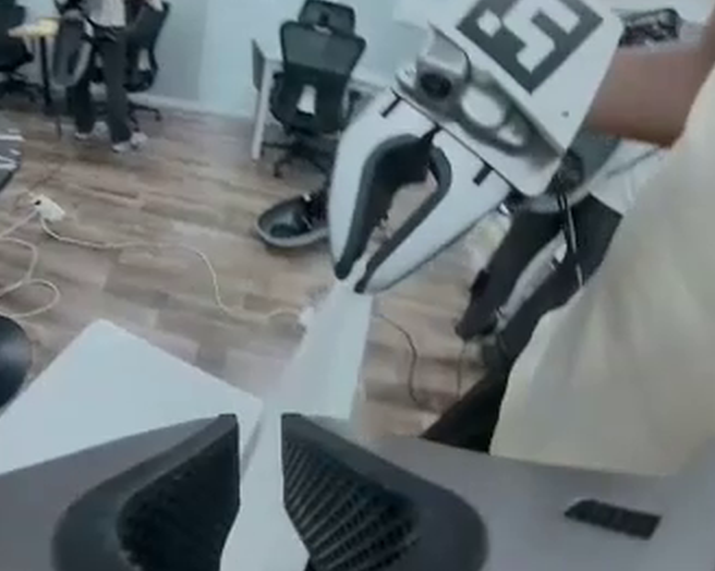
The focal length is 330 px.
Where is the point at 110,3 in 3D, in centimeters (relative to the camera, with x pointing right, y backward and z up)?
(-127.7, -111.1, 162.8)

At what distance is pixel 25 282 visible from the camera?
0.849 meters

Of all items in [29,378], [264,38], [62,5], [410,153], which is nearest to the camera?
[410,153]

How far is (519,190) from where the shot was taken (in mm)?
177

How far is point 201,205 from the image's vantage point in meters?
1.587

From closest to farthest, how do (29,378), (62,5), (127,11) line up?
(29,378), (62,5), (127,11)

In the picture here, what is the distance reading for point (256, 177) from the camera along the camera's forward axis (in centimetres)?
199.9

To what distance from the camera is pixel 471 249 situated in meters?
2.356

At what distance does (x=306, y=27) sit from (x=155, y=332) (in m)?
1.760

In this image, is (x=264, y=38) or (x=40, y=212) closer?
(x=40, y=212)

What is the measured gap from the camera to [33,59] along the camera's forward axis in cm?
163.0

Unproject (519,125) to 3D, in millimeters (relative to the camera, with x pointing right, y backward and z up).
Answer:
(90, -165, 82)

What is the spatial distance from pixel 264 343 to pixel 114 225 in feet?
3.086

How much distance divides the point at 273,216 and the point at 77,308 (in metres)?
1.033

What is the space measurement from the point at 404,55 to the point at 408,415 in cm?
289.4

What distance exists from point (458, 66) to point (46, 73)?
11.616 feet

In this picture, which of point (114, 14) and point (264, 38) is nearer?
point (114, 14)

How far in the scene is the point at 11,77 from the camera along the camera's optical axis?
66.37 inches

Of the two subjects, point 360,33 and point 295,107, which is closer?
point 295,107

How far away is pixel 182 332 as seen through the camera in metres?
1.051

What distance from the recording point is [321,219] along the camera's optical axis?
1724 millimetres

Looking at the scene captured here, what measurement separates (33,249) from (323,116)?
177.9cm

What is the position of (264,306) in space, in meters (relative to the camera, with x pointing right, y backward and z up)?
(-0.367, -1.291, -0.088)
